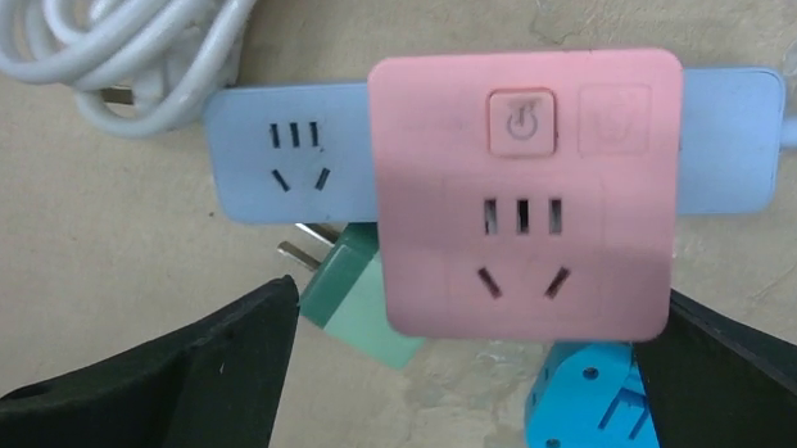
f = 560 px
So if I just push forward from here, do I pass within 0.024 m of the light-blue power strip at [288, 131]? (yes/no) no
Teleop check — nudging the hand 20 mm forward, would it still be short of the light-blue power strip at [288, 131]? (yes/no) yes
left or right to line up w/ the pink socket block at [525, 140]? right
